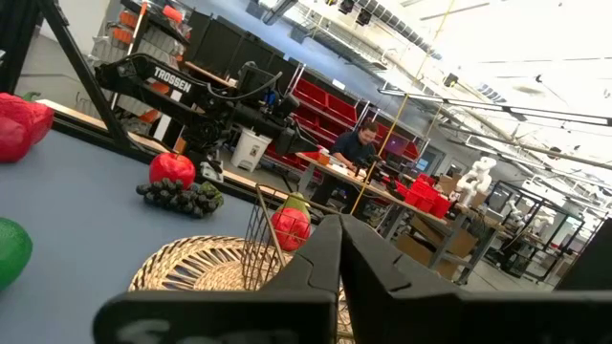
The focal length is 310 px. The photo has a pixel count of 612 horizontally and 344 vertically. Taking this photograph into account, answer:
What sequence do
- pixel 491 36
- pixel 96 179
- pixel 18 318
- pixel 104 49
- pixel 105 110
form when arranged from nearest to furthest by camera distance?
pixel 18 318 → pixel 96 179 → pixel 105 110 → pixel 104 49 → pixel 491 36

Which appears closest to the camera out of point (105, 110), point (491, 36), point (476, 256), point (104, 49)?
point (105, 110)

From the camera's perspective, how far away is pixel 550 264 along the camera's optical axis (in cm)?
513.7

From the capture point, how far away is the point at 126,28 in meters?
2.209

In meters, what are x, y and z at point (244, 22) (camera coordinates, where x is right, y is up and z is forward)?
(-0.994, 2.436, 4.950)

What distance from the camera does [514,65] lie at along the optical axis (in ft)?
14.722

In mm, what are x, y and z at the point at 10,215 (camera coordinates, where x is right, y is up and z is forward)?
(-330, -46, 342)

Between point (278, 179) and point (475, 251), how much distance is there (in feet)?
8.519

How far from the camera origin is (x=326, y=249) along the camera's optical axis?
0.251 feet

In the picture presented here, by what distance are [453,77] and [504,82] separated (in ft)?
2.439

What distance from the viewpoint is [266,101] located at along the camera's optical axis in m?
0.689

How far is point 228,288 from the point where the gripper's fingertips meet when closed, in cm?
33.8

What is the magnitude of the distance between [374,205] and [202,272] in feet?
13.727

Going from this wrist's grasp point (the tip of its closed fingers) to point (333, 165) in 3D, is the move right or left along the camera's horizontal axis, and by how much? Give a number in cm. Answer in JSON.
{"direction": "right", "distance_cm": 23.4}

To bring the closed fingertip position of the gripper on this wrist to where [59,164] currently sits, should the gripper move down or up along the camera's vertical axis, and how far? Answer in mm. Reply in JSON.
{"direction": "up", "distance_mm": 33}

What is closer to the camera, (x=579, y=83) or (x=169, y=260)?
(x=169, y=260)

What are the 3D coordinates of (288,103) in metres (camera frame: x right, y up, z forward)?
(-0.039, 0.154, 0.680)

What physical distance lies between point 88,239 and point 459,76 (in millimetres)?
5561

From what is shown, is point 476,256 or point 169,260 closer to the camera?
point 169,260

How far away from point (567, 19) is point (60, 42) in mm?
4571

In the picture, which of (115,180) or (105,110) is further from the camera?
(105,110)

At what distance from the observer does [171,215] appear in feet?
1.680

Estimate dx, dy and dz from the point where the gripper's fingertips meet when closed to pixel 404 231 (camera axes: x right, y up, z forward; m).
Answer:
(1.177, -0.682, 3.653)

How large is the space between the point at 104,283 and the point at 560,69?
214.87 inches

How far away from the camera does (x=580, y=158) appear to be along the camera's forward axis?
5.054 meters

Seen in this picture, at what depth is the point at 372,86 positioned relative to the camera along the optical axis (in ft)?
17.416

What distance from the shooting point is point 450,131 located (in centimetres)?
534.8
